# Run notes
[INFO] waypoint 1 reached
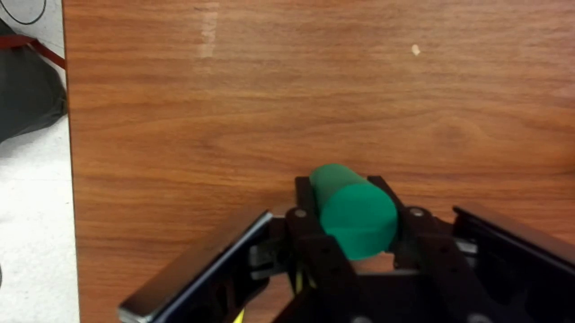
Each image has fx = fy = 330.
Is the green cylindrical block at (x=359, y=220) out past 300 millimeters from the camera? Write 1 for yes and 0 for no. 0
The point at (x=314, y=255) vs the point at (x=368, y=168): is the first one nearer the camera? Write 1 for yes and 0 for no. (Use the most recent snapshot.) 1
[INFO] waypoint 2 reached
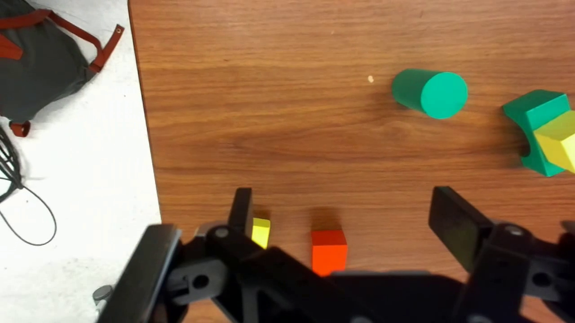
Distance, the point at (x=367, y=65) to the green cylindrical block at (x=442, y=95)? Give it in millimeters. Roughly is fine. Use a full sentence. The straight-line distance between the point at (x=367, y=65) and the green cylindrical block at (x=442, y=95) is 72 millimeters.
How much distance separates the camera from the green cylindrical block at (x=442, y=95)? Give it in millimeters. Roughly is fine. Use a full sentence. The green cylindrical block at (x=442, y=95) lies at roughly 214 millimeters from the camera.
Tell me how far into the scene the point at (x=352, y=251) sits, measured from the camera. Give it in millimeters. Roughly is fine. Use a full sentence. The distance between the lens and the point at (x=352, y=251) is 318 millimeters.
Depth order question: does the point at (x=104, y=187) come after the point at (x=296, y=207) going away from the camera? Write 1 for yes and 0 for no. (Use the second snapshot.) 1
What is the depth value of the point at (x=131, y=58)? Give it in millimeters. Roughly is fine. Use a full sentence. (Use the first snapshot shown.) The point at (x=131, y=58) sits 178 millimeters from the camera.
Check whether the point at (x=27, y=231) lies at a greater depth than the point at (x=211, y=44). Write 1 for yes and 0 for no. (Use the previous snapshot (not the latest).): 1
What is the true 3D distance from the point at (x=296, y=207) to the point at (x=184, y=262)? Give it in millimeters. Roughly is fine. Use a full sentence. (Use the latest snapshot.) Between the point at (x=296, y=207) and the point at (x=184, y=262), the distance is 200 millimeters.
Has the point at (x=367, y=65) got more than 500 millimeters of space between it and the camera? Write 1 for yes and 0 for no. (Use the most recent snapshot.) 0
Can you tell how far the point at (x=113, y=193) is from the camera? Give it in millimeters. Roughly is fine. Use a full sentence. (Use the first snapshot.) By my estimate, the point at (x=113, y=193) is 186 millimeters from the camera.
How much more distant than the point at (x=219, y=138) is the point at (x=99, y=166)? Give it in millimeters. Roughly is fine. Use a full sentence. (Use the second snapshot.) Behind the point at (x=219, y=138), at a greater camera distance, sits the point at (x=99, y=166), by 840 millimeters.
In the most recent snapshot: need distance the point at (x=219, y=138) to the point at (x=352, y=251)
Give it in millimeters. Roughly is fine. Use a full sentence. Going straight from the point at (x=219, y=138) to the point at (x=352, y=251) covers 165 millimeters.
